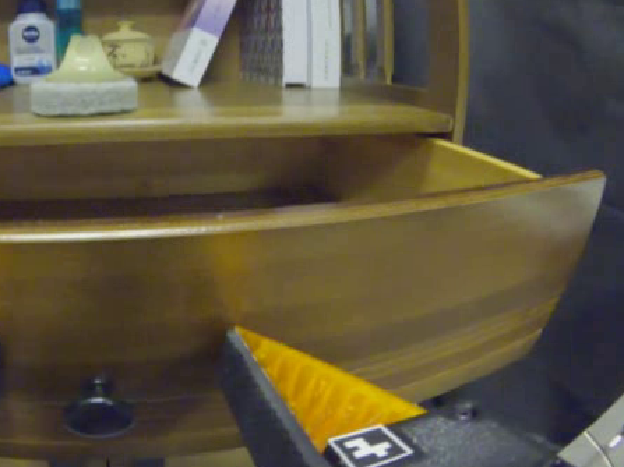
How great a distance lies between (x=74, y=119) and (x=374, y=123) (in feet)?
0.675

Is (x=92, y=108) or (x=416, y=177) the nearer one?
(x=92, y=108)

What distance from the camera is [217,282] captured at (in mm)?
141

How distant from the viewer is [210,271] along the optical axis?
0.451 feet

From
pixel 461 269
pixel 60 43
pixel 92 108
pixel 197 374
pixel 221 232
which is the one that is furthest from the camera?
pixel 60 43

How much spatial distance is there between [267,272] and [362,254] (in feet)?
0.119

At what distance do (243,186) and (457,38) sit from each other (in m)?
0.279

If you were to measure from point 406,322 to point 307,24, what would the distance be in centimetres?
38.0

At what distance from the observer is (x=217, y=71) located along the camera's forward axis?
22.41 inches

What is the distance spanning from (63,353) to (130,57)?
443mm

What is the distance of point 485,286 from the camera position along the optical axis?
21.1 centimetres

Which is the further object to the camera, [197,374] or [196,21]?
[196,21]

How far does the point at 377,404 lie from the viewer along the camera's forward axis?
0.113m

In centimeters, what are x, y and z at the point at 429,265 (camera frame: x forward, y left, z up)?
(18.2, -5.0, -1.6)

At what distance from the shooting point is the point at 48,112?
0.773ft

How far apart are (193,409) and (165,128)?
183mm

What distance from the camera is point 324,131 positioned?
0.295 metres

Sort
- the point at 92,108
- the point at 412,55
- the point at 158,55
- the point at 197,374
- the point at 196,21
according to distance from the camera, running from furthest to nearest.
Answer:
the point at 412,55
the point at 158,55
the point at 196,21
the point at 92,108
the point at 197,374

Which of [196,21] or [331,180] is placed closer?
[196,21]

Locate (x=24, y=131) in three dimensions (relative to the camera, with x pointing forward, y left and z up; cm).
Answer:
(21.3, 16.3, 6.6)

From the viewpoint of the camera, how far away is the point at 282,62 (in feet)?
1.461

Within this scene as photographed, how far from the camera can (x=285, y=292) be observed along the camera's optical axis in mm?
155

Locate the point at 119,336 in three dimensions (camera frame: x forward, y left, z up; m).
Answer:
(0.136, 0.060, -0.041)
